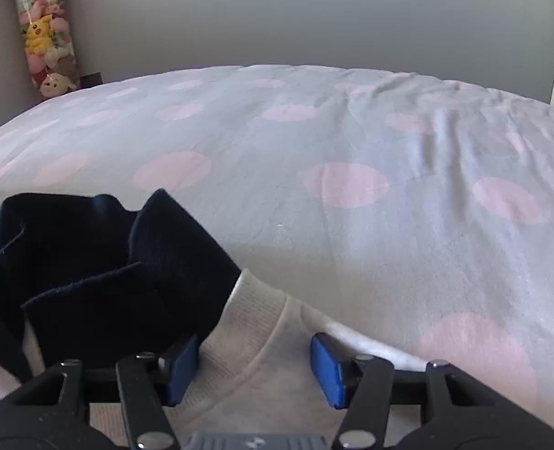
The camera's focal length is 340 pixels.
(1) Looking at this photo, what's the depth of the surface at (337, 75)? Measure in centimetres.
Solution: 58.8 centimetres
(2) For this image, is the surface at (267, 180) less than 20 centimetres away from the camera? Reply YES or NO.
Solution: NO
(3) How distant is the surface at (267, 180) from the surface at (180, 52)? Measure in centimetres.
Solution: 142.8 centimetres
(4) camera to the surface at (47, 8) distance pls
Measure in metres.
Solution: 1.143 metres
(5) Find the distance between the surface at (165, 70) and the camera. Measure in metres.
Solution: 1.462 metres
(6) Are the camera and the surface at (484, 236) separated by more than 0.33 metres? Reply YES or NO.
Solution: NO
